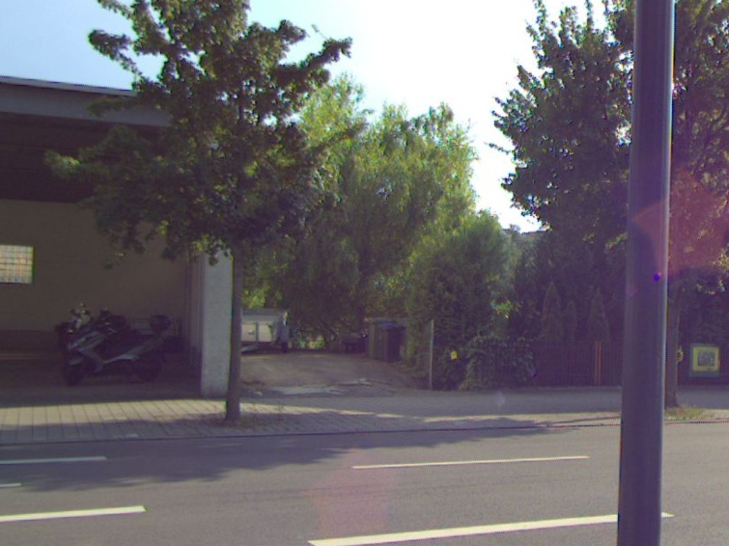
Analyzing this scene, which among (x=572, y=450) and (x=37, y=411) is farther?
(x=37, y=411)

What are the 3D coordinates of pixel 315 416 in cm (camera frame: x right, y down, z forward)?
(-68, 207, 1459)

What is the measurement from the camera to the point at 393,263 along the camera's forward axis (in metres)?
29.5

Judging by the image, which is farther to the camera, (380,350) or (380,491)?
(380,350)

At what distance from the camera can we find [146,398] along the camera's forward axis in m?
16.7

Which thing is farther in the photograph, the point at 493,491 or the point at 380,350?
the point at 380,350

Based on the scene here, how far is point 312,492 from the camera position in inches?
333

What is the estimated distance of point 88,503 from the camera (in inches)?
321

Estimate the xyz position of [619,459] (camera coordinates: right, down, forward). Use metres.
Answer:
(2.90, 2.05, 10.48)

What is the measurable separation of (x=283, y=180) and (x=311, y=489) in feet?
26.0

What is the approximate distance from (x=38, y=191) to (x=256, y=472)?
25158 millimetres

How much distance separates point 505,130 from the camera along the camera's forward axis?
18528mm

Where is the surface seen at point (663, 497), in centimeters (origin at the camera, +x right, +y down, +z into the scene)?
(264, 192, 806)

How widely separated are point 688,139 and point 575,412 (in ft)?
16.9

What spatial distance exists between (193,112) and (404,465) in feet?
22.0

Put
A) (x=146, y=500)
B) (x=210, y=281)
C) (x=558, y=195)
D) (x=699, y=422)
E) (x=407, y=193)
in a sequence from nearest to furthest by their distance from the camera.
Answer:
(x=146, y=500) → (x=699, y=422) → (x=558, y=195) → (x=210, y=281) → (x=407, y=193)

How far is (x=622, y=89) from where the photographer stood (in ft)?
8.51

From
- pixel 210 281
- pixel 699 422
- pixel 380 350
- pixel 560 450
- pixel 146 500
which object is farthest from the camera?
pixel 380 350

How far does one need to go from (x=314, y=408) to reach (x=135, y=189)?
163 inches

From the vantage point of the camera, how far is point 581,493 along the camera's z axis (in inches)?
324

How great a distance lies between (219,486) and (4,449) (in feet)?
12.1

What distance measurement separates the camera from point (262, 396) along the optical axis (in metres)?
17.2

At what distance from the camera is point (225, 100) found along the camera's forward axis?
15.2m
